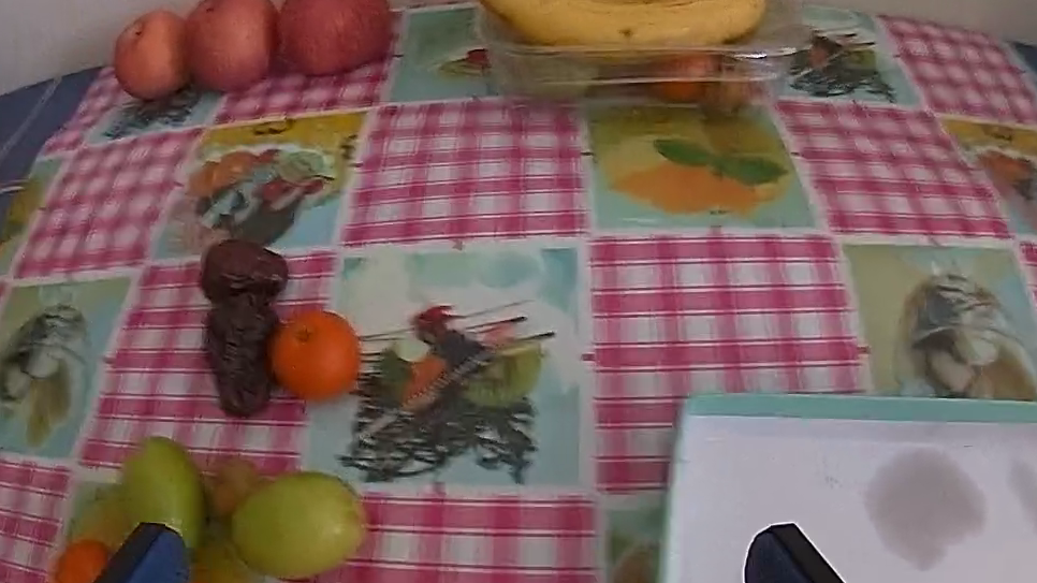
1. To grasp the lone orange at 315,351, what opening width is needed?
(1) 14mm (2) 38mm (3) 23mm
(2) 38mm
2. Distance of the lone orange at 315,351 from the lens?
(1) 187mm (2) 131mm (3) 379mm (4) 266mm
(4) 266mm
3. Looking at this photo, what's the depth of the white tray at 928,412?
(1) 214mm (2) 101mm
(1) 214mm
